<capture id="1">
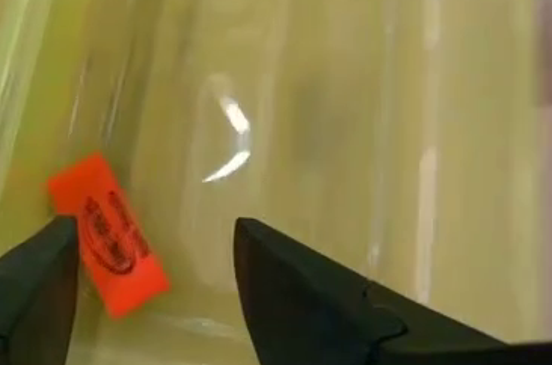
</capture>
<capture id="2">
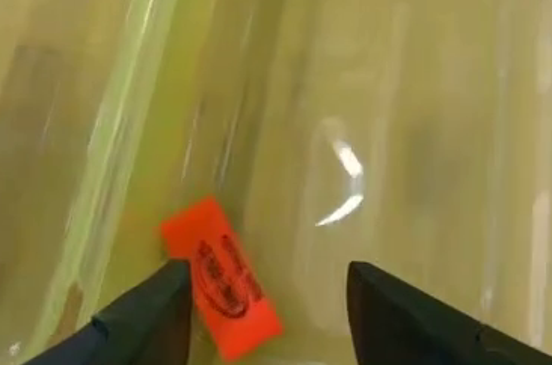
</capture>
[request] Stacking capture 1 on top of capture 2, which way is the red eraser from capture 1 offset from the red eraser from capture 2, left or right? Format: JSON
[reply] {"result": "left"}
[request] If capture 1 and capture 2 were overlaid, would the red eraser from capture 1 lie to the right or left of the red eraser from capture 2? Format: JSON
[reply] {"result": "left"}
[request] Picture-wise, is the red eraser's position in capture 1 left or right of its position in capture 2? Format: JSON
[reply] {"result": "left"}
